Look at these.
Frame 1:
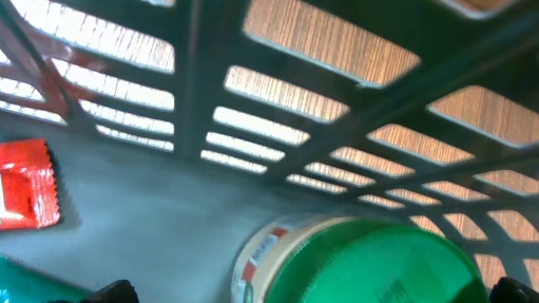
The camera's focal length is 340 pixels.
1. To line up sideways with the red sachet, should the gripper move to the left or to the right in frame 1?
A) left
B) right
A) left
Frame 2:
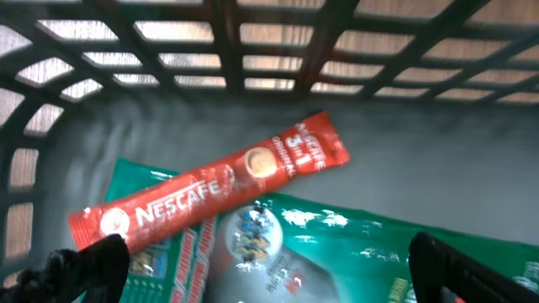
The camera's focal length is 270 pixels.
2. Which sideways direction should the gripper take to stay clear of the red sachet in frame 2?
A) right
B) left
A) right
